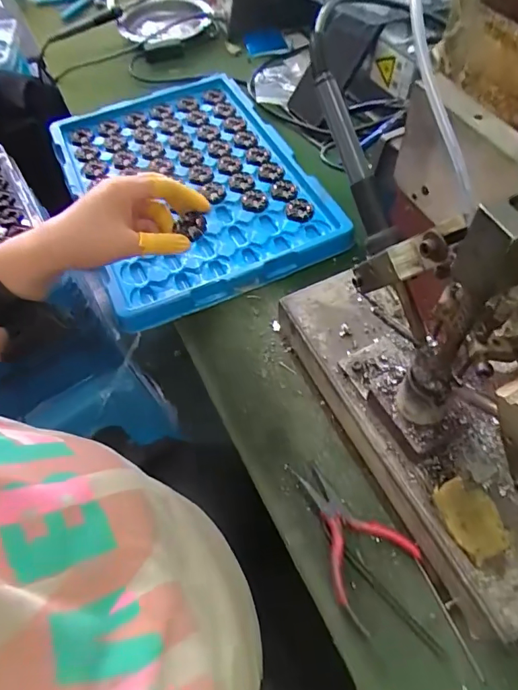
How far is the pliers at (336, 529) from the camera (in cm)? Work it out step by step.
Edge pixels: (290, 469), (367, 637)
Actual span across the view ≈ 14.2 cm
Span in the image = √((367 - 290)² + (637 - 469)²) = 185 px
Focal length ≈ 460 px
Depth = focal length × actual span / span in the image = 460 × 14.2 / 185 = 35.3 cm
